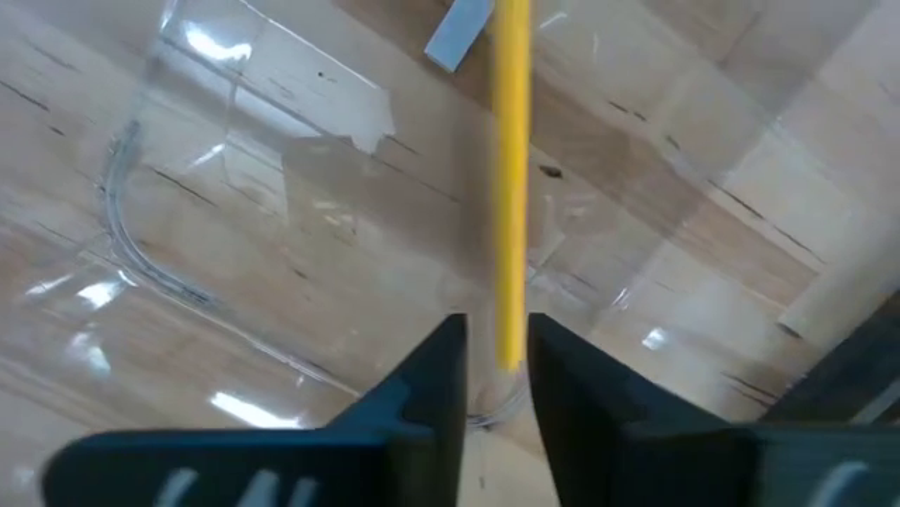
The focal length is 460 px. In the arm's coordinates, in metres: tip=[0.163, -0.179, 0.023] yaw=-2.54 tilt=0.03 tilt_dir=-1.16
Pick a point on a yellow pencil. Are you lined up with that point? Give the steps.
Yellow pencil: pixel (513, 234)
Where the gripper would land: (493, 280)
Error right in the image ≈ 0.006 m
Error up in the image ≈ 0.015 m
Image right, in the arm's axes = (cos(yaw), sin(yaw)) = (cos(-2.54), sin(-2.54)) = (-0.824, -0.566)
Image up, in the arm's axes = (-sin(yaw), cos(yaw)) = (0.566, -0.824)
Move = error right × image right + error up × image up = 0.006 × (-0.824, -0.566) + 0.015 × (0.566, -0.824) = (0.004, -0.016) m
New position = tip + move = (0.163, -0.179) + (0.004, -0.016) = (0.167, -0.195) m
Length of the move = √(0.004² + (-0.016)²) = 0.016 m
Lined up (within 0.02 m)? 0.016 < 0.02, so yes
